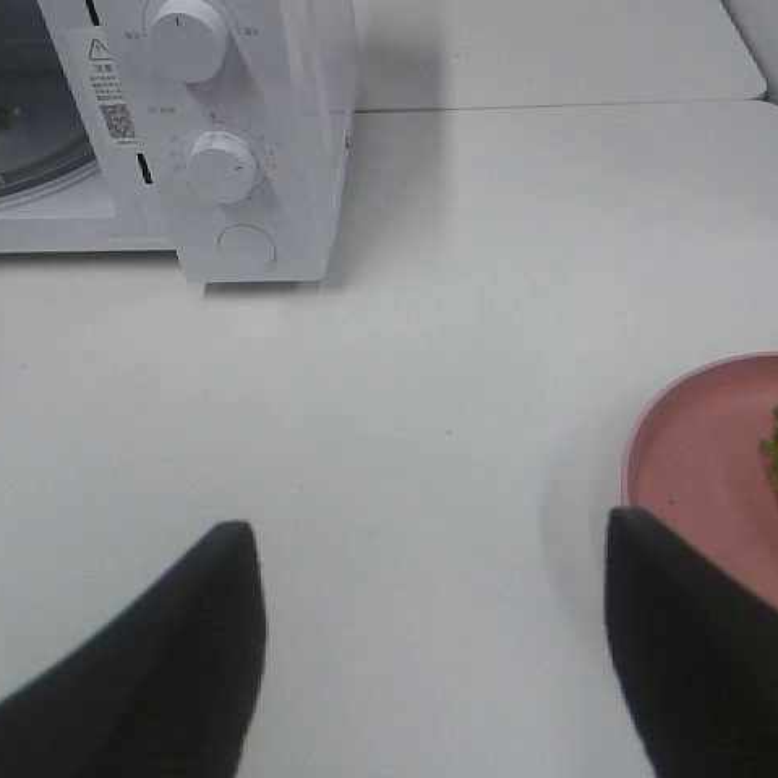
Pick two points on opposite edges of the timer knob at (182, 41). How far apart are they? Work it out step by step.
Physical span ~ 3.7 cm
Edges: (149, 41), (227, 41)
Apparent span = 227 - 149 = 78 px
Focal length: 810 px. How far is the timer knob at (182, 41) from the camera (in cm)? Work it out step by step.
Depth = focal length * physical span / apparent span = 810 * 3.7 / 78 = 38.4 cm
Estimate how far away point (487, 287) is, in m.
0.538
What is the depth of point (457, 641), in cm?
37.2
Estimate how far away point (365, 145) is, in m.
0.664
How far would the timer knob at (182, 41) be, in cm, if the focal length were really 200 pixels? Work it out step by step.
Depth = focal length * physical span / apparent span = 200 * 3.7 / 78 = 9.5 cm
